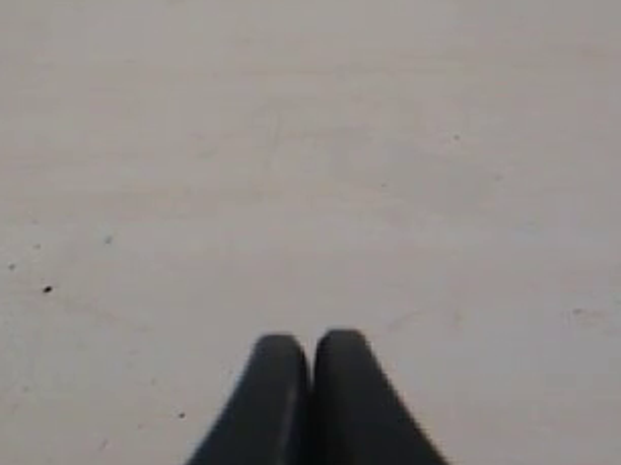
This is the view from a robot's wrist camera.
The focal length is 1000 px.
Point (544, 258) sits 36 cm from the camera.
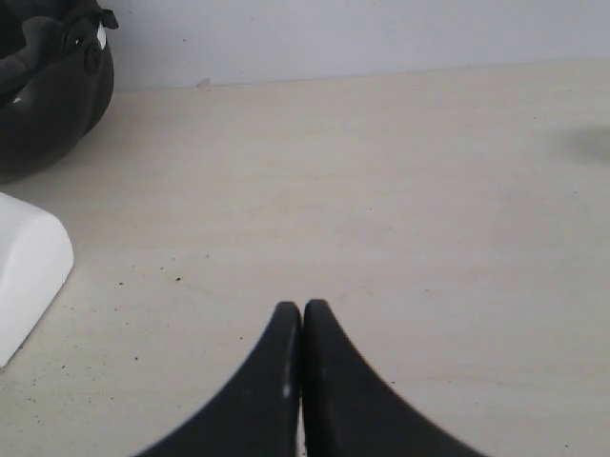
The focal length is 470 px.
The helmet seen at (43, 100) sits 43 cm from the camera.
